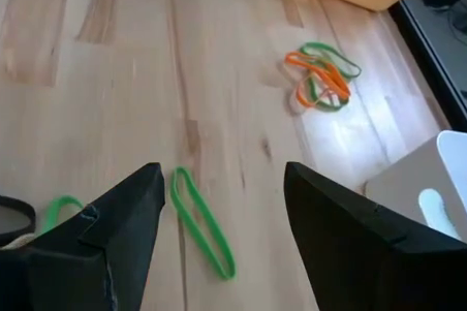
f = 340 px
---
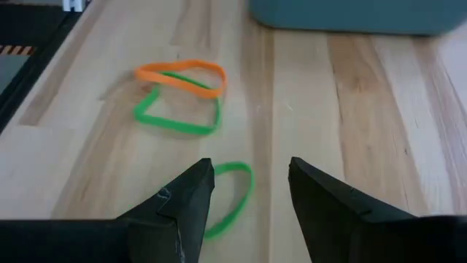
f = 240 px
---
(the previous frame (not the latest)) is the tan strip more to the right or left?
left

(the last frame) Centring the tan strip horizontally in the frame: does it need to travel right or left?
left

